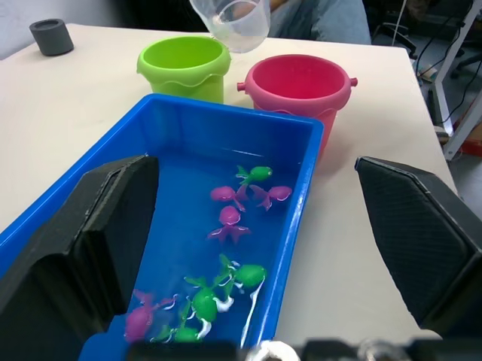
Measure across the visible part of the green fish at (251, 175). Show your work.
Real span ~ 3.8 cm
Endpoints: (236, 175), (270, 176)
Apparent span = sqrt((270 - 236)**2 + (176 - 175)**2) = 34 px
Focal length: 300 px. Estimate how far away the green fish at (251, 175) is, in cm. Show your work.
Depth = focal length * real span / apparent span = 300 * 3.8 / 34 = 33.5 cm
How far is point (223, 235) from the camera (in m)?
0.275
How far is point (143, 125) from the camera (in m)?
0.325
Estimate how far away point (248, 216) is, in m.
0.292
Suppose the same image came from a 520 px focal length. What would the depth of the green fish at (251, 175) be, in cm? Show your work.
Depth = focal length * real span / apparent span = 520 * 3.8 / 34 = 58.1 cm
